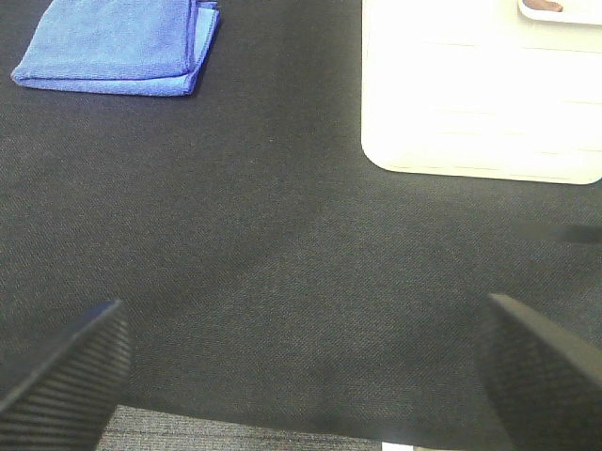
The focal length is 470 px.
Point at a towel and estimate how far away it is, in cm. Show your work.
Location: (136, 47)
Endpoints: (28, 47), (208, 47)
Size in the image = 208 − 28 = 180 px
Physical size ≈ 17.6 cm
Distance = focal length × physical size ÷ size in the image = 470 × 17.6 ÷ 180 = 46.0 cm
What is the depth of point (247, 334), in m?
0.34
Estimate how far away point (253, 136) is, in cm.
43.7
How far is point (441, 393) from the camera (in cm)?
31.6
